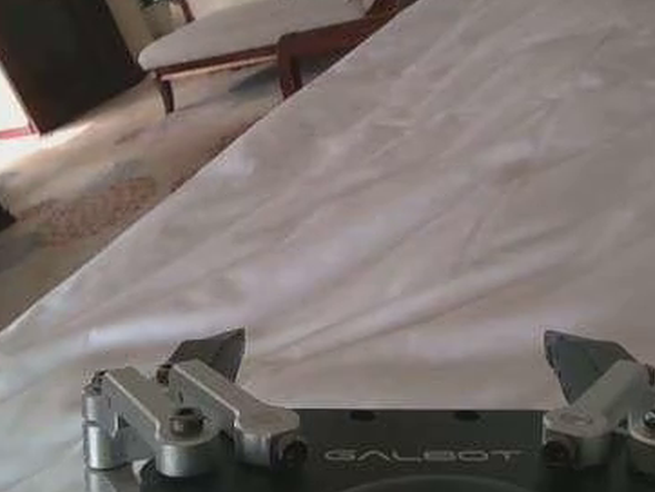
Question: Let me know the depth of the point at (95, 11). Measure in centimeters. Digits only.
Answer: 492.0

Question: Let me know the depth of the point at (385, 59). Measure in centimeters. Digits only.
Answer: 115.7

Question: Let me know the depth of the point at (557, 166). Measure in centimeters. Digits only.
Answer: 65.1

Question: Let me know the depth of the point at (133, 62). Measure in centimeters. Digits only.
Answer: 516.1

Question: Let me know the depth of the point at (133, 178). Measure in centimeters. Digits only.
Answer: 327.0

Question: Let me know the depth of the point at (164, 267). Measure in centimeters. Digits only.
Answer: 74.3

